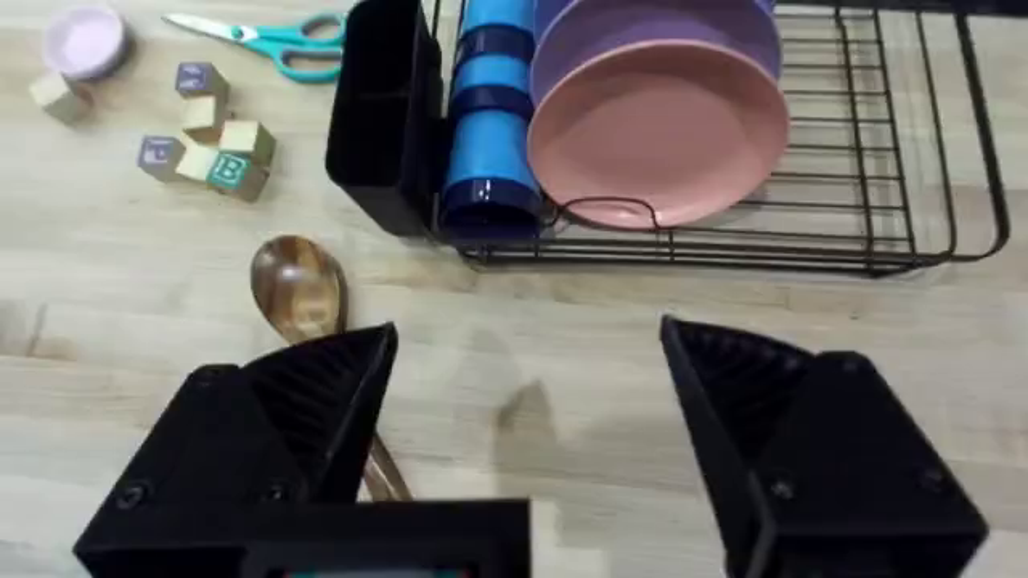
The scene depth at the brown handle is seventeen inches.
Measured end to end, the blue cup at column 490, row 191 is approximately four inches.
